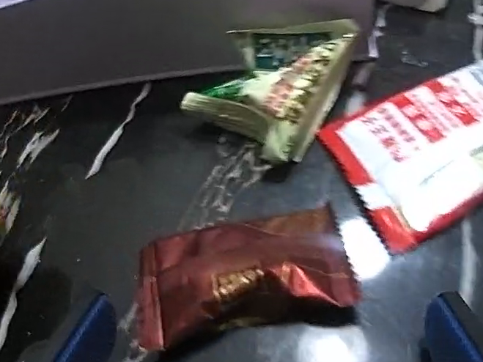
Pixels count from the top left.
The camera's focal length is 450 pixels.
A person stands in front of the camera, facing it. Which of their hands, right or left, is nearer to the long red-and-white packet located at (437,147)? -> left
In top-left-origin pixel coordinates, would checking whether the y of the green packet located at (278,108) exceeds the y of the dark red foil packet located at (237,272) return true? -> no
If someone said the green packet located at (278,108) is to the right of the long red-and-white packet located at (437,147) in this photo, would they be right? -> no
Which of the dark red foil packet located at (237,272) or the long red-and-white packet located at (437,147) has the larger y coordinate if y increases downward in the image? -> the dark red foil packet
